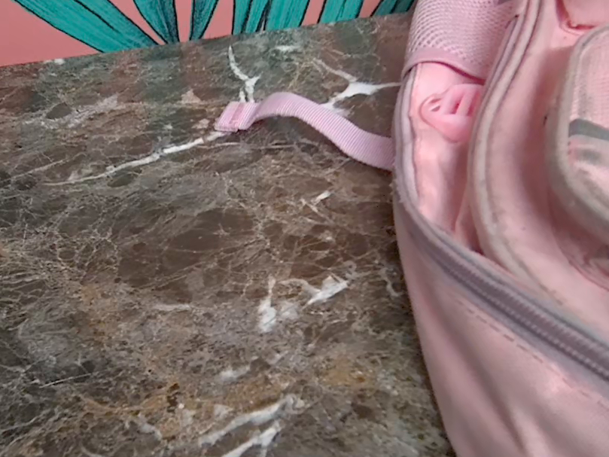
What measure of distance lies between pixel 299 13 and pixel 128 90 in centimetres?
15.3

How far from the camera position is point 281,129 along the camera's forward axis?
30.2 cm

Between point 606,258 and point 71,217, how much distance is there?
0.225m

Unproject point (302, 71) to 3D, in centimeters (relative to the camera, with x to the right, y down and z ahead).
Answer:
(-0.5, -9.3, 34.4)

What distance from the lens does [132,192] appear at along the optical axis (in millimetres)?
264

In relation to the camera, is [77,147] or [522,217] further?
[77,147]

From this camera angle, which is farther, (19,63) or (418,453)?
(19,63)

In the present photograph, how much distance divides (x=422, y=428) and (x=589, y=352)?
0.201ft

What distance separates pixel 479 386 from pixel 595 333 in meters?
0.033

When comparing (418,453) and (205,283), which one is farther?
(205,283)

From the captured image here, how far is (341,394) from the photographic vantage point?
0.622 ft

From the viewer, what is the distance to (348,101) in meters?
0.320

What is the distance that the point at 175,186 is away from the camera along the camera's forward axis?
0.267 metres

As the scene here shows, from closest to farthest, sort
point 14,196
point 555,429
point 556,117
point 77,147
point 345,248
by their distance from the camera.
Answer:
point 555,429 < point 556,117 < point 345,248 < point 14,196 < point 77,147

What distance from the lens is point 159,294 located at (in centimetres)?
21.8

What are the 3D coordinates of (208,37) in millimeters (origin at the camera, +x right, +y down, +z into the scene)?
(-79, -139, 408)

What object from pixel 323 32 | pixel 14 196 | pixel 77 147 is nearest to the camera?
pixel 14 196

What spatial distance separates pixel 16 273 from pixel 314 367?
148mm

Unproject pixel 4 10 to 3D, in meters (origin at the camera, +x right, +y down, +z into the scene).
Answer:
(-0.224, -0.152, 0.361)

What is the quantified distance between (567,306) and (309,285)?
0.313 feet

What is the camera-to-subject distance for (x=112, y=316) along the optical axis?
20.8 cm

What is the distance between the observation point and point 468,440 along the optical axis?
6.48 inches

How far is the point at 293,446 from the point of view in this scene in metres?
0.174
